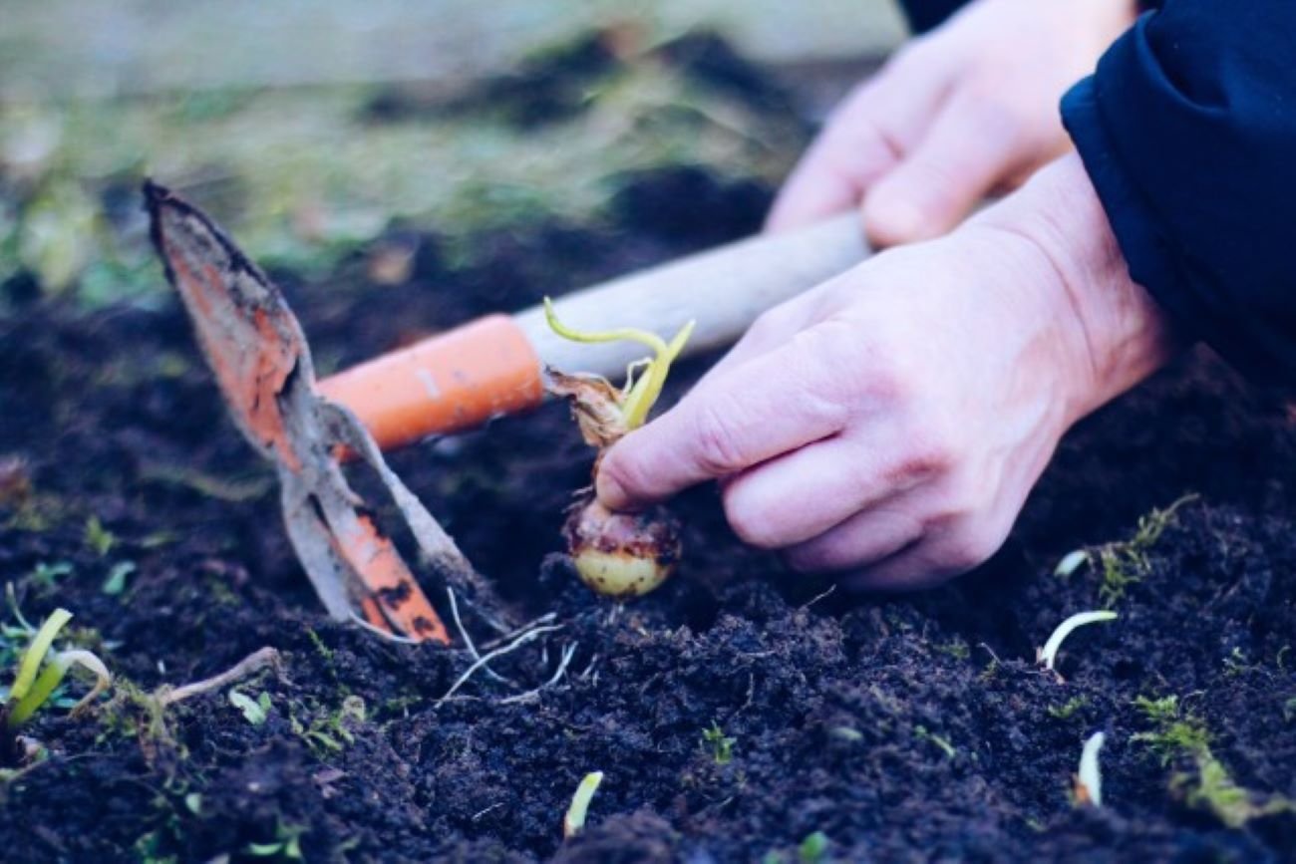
**Question:** I'd like the distance from the camera to the jacket cuff near (1124, 202).
**Answer:** 59.9 centimetres

**Question:** Quick one: depth of the white sprout in soil near (1066, 632)?
**Answer:** 58.5 centimetres

